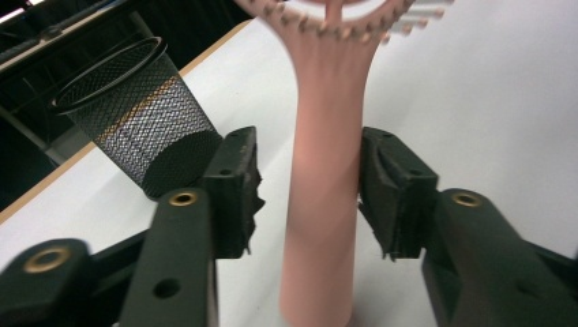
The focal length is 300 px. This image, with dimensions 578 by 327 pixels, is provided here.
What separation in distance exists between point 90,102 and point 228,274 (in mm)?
132

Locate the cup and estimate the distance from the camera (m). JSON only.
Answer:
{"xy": [139, 116], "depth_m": 0.195}

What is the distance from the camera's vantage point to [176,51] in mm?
1721

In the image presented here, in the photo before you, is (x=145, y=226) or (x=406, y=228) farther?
(x=145, y=226)

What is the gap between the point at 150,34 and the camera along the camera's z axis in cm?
161.2

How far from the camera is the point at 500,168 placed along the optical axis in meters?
0.16

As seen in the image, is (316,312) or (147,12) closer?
(316,312)

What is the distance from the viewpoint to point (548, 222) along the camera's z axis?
5.11 inches

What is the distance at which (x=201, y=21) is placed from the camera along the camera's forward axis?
5.778 feet

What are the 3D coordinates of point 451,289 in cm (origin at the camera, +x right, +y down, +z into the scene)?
(3.7, 2.9, 6.8)

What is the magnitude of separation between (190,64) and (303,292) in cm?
53.9

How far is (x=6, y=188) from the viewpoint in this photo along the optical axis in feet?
4.26

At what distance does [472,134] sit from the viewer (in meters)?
0.18

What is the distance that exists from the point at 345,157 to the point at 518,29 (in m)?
0.25

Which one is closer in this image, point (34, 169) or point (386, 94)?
point (386, 94)

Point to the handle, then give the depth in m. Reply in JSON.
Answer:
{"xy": [321, 205], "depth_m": 0.096}

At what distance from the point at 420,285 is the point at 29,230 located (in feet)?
1.17

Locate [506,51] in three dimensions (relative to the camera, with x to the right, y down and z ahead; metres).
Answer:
(0.166, -0.086, 0.224)

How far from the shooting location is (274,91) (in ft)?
1.02
